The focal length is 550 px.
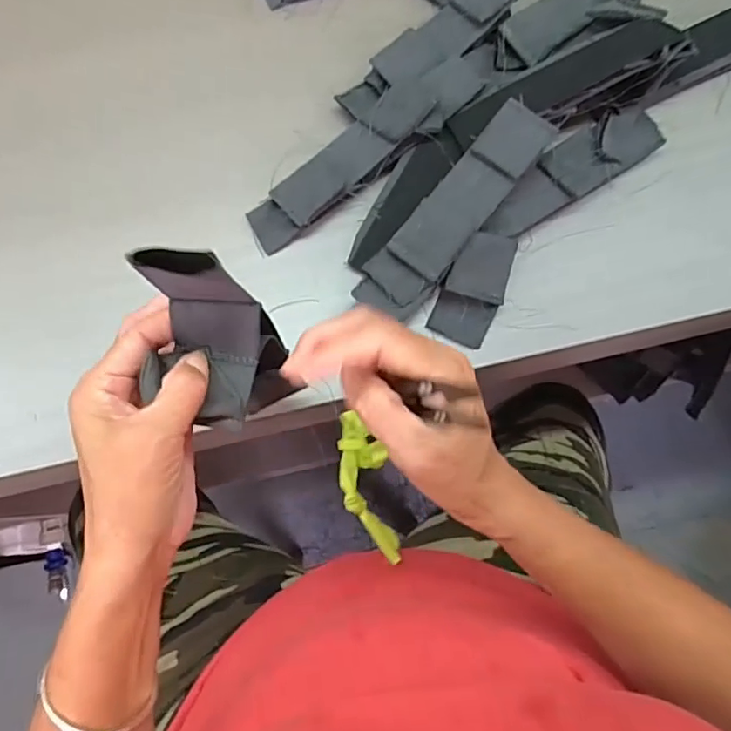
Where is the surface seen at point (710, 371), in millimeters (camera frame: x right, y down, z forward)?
(559, 7, 938)

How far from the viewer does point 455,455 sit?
10.14 inches

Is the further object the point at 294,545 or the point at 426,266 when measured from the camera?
the point at 294,545

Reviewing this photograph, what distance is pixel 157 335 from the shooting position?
0.271 m

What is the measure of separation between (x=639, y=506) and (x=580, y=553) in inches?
36.64

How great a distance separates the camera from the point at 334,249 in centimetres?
44.4

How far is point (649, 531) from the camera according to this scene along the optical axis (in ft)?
3.627

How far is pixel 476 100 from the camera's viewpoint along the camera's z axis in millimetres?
450

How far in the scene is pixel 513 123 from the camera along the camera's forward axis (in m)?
0.421

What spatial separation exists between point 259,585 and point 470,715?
0.902 ft

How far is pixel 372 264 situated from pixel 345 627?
0.249 meters

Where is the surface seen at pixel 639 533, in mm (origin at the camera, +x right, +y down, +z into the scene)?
(524, 321, 1117)

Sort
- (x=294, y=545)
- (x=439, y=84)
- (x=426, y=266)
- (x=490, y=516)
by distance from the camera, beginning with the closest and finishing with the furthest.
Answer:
(x=490, y=516), (x=426, y=266), (x=439, y=84), (x=294, y=545)

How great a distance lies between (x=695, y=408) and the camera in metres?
0.944

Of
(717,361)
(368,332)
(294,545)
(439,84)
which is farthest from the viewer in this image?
(294,545)

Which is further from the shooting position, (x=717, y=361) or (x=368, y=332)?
(x=717, y=361)

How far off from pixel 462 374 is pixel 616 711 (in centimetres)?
15.4

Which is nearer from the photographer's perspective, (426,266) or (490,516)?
(490,516)

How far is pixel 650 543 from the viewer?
110.4 cm

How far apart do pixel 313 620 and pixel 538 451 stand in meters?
0.347

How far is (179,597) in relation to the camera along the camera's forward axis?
1.573 feet

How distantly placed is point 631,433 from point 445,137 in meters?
0.860

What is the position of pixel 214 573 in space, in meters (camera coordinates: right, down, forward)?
(-0.136, 0.186, 0.492)
